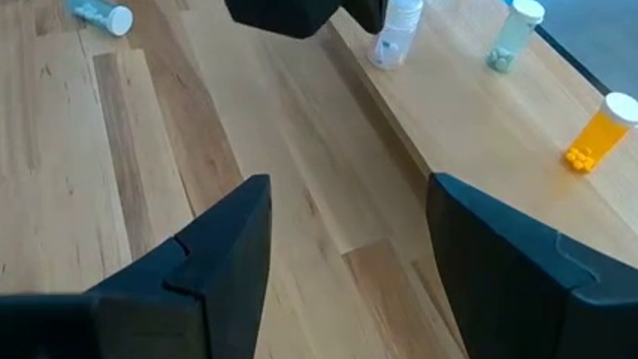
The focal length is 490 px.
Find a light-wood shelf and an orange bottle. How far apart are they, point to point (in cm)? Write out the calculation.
Light-wood shelf: pixel (468, 124), depth ≈ 37.8 cm
Orange bottle: pixel (602, 133), depth ≈ 32.9 cm
Gap across the image ≈ 7.7 cm
Depth gap = 37.8 - 32.9 = 4.9 cm
Total distance = √(gap across the image² + depth gap²) = √(7.7² + 4.9²) = 9.1 cm
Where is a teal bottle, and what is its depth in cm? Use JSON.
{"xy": [511, 35], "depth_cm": 40.4}
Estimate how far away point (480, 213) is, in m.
0.083
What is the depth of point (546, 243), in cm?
7.1
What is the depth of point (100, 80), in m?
0.417
